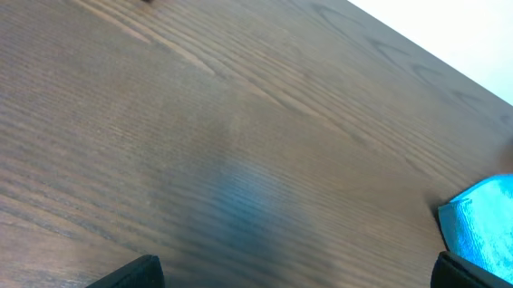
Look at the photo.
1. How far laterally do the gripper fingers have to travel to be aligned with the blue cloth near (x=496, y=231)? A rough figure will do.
My estimate is 24cm to the right.
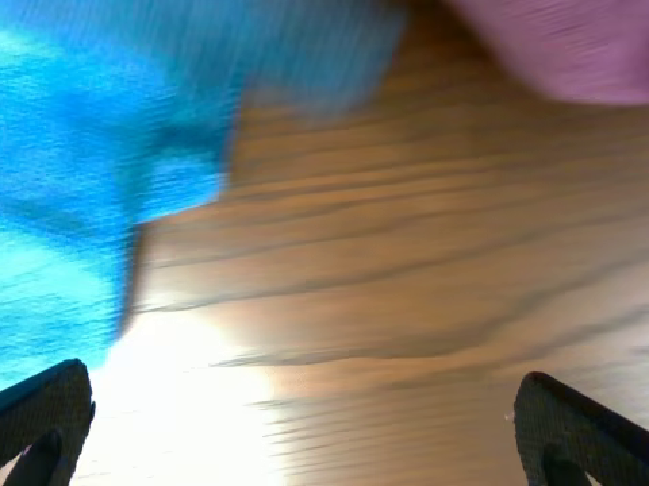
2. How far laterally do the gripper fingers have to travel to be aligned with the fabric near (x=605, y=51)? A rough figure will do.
My estimate is 8cm to the right.
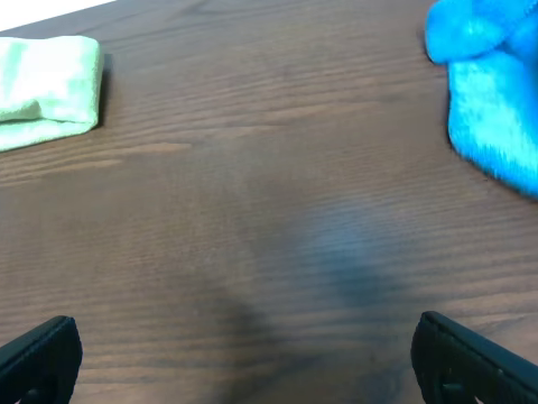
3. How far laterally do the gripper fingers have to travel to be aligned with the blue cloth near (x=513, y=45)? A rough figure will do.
My estimate is 20cm to the right.
